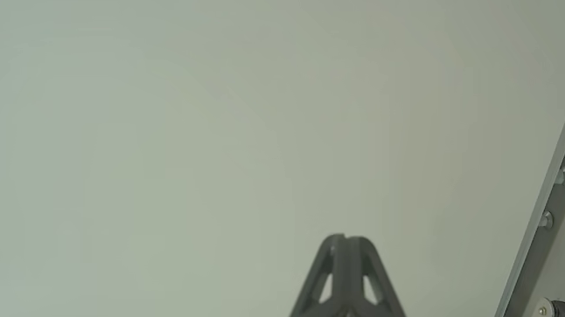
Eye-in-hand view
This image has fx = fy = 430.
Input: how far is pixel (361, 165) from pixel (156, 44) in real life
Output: 34.3 cm.
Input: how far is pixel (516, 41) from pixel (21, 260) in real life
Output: 87.5 cm.
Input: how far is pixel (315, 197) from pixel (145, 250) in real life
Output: 31.0 cm.
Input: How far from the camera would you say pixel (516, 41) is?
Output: 58.9 cm.
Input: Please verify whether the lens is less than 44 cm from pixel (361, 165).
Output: Nope.
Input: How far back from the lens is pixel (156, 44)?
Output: 61.0 cm.
